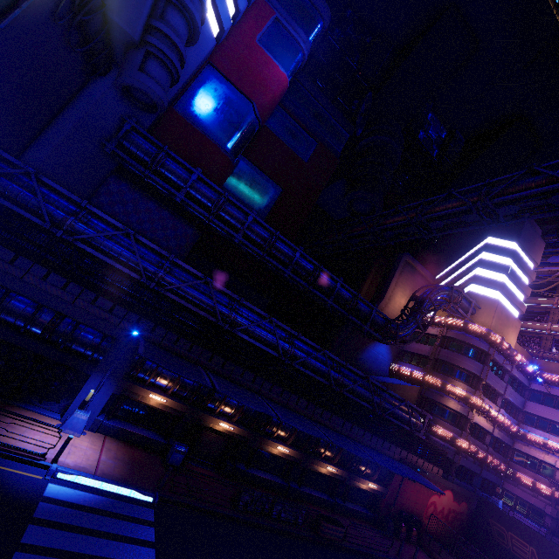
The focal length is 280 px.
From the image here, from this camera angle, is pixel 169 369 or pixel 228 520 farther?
pixel 228 520

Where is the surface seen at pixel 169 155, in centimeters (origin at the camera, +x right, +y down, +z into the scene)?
(-842, -956, 2147)

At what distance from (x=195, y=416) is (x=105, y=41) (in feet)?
72.5

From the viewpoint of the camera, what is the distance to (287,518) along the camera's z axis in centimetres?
1722

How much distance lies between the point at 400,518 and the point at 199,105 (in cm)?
3947

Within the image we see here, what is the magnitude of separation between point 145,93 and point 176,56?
316 centimetres

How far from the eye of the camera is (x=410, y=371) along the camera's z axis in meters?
34.8

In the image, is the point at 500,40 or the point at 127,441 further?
the point at 500,40

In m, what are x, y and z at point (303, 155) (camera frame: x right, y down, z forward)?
(3.09, -16.03, 36.00)

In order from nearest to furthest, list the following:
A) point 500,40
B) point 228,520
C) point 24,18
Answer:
point 24,18, point 228,520, point 500,40

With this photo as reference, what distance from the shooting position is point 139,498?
1303 cm

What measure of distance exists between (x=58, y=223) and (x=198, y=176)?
35.8ft

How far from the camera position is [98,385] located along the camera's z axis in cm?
1580

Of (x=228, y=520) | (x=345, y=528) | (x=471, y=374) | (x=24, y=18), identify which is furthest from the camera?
(x=471, y=374)

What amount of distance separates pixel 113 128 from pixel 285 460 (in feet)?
87.3

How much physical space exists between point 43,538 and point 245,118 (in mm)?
27690

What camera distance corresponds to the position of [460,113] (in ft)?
196

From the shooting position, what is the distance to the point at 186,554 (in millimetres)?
11562

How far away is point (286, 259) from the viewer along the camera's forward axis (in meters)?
23.8

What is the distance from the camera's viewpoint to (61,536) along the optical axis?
955 centimetres

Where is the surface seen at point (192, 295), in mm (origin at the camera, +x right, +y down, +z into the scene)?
(-5223, 971, 16797)

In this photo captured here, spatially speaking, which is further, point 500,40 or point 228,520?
point 500,40

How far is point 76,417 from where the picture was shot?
1470cm
